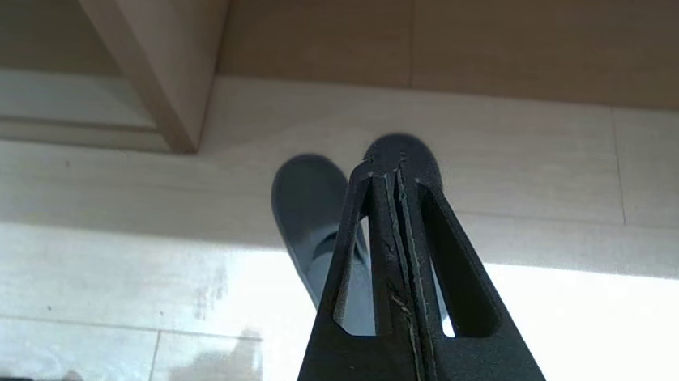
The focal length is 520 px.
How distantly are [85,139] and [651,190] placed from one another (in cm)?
79.9

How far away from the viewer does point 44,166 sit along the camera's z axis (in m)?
0.755

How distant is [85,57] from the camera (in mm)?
729

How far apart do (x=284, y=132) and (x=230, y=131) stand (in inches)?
3.12

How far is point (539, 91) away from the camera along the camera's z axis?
0.783m

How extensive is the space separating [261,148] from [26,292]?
14.24 inches

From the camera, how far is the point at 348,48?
0.815 metres

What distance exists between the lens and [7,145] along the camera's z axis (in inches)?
30.23

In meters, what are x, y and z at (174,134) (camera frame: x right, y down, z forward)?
(-0.218, -0.074, 0.702)

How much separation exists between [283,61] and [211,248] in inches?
12.08

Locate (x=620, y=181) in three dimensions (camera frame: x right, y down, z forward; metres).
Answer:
(0.399, -0.013, 0.729)

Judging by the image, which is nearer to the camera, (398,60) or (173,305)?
(173,305)

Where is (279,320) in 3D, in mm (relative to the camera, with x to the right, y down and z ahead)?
(-76, 167, 671)

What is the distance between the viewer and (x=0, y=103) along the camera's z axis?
70.8cm

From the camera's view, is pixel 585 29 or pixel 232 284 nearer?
pixel 232 284

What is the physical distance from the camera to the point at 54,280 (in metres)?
0.695

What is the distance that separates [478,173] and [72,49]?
594mm

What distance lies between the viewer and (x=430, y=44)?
0.815 metres

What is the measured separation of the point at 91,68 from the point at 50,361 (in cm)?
38.8

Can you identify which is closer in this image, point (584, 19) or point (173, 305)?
point (173, 305)

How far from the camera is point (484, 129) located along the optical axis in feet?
2.501
